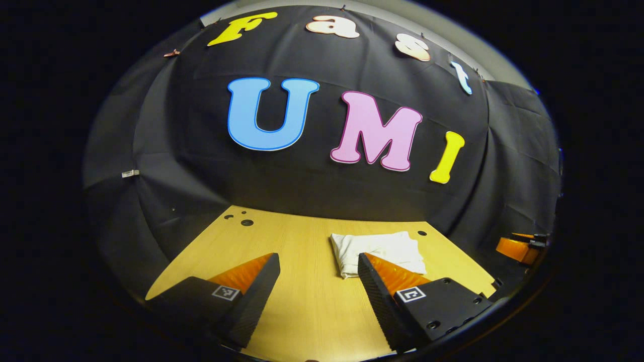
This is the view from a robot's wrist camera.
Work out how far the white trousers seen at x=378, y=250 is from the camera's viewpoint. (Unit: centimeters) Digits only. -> 50.6
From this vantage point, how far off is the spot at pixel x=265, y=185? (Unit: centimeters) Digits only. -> 64.1
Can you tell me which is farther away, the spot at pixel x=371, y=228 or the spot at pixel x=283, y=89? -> spot at pixel x=371, y=228
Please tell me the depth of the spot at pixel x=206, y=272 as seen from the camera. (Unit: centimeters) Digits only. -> 30.2
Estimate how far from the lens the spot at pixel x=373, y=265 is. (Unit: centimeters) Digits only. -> 12.0
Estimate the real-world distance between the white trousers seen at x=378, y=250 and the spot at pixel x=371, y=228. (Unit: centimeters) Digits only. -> 21.4
